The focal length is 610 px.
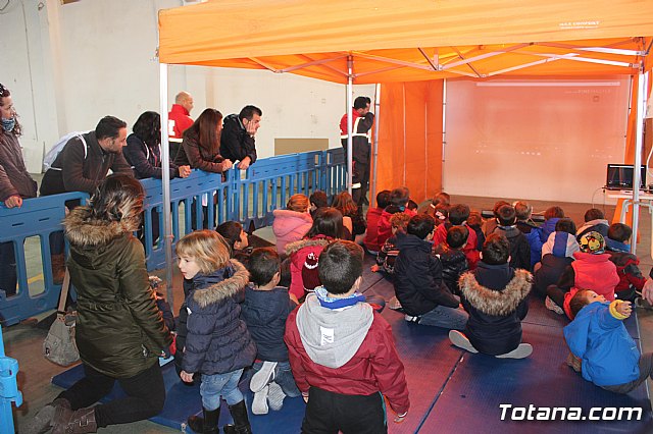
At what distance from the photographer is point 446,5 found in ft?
11.8

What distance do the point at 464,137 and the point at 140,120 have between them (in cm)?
716

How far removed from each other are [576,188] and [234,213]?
6.69 m

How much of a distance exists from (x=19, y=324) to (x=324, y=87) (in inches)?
357

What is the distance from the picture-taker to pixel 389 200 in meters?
7.06

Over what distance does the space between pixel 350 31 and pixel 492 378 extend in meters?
2.54

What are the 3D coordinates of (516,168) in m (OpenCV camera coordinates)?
(3.59, -0.91, 11.57)

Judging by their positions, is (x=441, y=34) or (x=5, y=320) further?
(x=5, y=320)

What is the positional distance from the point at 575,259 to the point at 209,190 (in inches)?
158

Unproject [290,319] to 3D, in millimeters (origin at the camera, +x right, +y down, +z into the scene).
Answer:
(-177, 501, 2996)

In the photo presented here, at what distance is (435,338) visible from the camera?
4926mm

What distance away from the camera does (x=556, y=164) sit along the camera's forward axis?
11.2m

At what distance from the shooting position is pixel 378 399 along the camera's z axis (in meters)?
2.87

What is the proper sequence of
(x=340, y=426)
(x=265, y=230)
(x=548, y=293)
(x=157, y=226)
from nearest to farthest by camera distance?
(x=340, y=426) < (x=548, y=293) < (x=157, y=226) < (x=265, y=230)

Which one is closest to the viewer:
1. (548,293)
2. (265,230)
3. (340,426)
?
(340,426)

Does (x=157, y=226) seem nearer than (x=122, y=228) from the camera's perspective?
No

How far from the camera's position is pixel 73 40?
15.5m

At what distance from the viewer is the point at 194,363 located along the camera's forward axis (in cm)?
320

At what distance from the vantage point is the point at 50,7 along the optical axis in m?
13.5

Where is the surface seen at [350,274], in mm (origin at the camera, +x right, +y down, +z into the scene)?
(108, 261, 2771)

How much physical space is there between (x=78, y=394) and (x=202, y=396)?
727mm

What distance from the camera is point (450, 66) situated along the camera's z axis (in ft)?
20.2

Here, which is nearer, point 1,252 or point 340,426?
point 340,426
